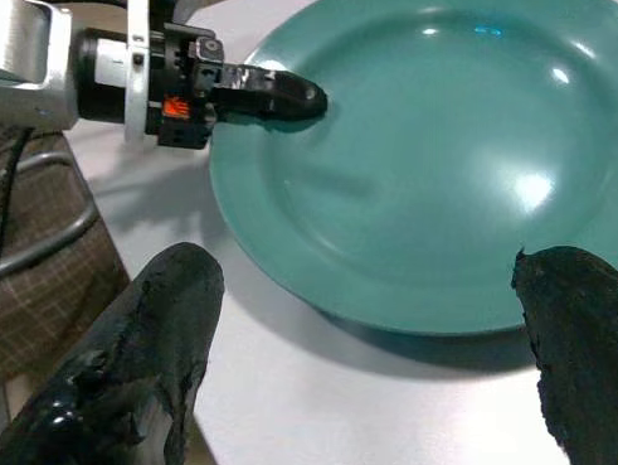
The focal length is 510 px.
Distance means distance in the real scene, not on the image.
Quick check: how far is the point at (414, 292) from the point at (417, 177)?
0.070 metres

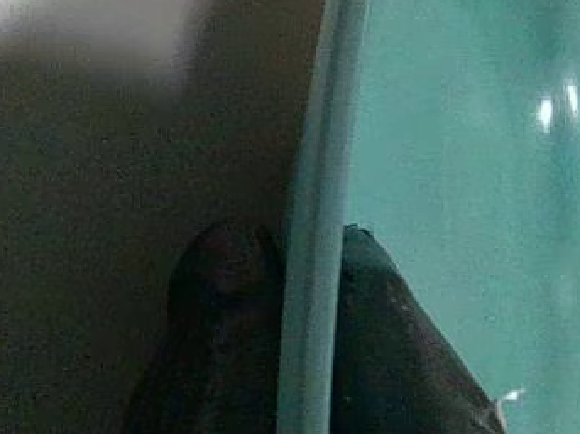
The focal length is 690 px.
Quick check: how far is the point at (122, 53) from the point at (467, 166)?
0.099 metres

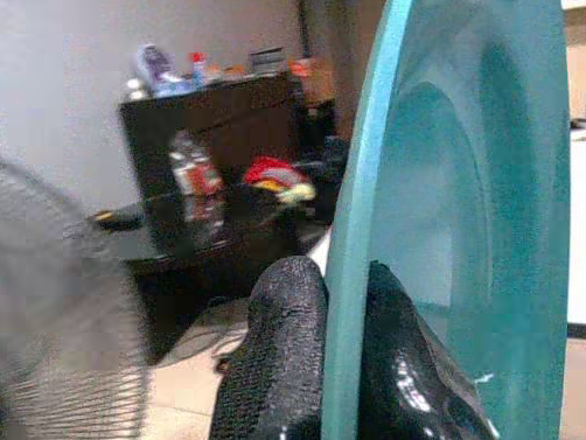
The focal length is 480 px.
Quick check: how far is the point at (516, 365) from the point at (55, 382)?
0.413 metres

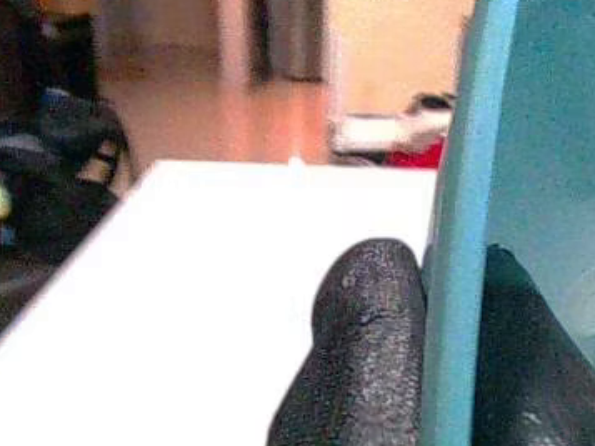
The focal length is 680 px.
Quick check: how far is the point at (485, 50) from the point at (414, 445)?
0.036 metres

